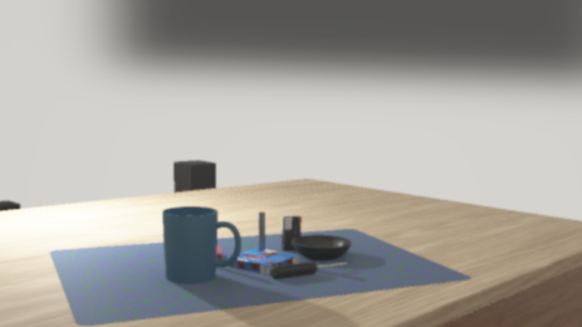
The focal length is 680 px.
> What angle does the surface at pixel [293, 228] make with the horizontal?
90°
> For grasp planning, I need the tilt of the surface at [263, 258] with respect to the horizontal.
2°
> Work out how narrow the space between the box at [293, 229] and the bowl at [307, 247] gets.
0.8 centimeters
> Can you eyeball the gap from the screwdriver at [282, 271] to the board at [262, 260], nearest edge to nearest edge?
1.4 centimeters
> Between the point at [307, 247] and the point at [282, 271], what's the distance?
11.5 centimeters
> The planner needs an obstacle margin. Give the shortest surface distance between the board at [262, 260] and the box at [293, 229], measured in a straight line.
6.1 centimeters
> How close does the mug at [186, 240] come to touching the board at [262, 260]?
4.3 centimeters
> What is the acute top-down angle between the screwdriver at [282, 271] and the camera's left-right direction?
28°
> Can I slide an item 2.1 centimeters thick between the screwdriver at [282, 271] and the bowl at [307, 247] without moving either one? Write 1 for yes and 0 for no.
1
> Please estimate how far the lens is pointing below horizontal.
6°
